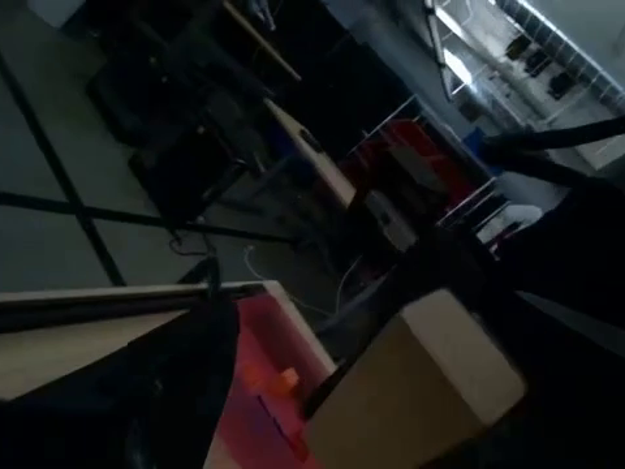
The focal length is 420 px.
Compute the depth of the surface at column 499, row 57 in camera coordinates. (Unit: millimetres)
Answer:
4347
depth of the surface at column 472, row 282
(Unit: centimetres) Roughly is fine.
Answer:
15
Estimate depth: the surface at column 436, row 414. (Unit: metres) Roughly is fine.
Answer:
0.08
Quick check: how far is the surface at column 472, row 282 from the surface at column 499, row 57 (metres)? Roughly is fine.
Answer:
4.99
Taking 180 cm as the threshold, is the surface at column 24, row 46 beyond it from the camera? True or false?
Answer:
true
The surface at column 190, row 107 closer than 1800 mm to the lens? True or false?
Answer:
false
